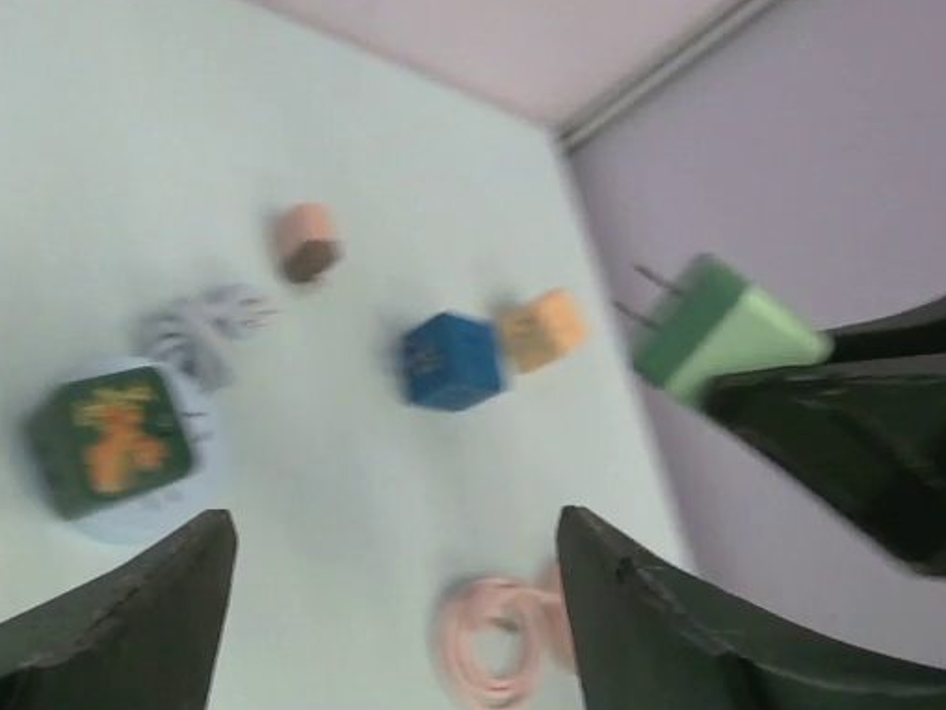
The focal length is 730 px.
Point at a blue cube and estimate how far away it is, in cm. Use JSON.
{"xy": [454, 359], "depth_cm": 55.1}
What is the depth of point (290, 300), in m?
0.534
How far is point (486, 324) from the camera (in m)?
0.586
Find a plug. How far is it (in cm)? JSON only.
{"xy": [722, 329], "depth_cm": 21.4}
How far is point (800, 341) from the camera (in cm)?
21.6
